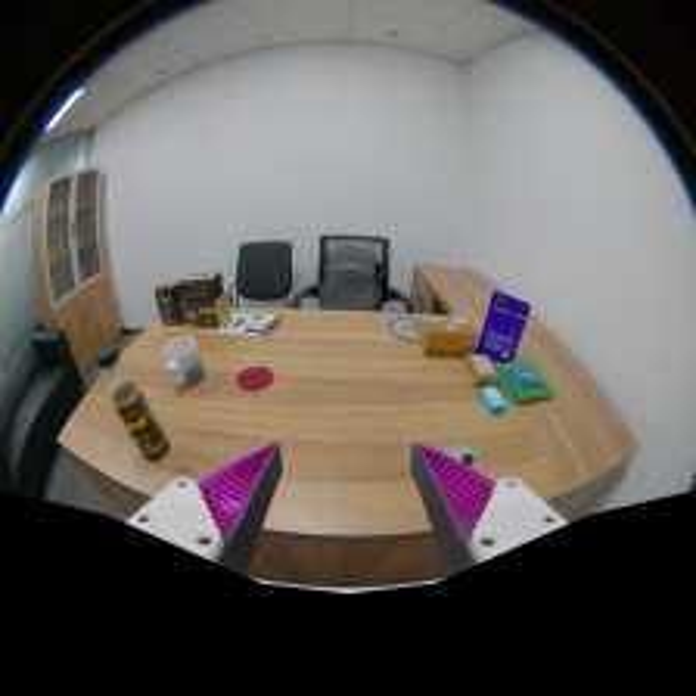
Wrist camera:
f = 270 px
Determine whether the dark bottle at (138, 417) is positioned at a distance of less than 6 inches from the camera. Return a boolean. False
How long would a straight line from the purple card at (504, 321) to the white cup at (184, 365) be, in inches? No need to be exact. 33 inches
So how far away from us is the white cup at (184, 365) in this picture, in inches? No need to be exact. 21 inches
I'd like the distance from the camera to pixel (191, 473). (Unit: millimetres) 374 millimetres
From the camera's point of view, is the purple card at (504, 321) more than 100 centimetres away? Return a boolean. False
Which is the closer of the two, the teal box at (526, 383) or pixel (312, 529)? Pixel (312, 529)
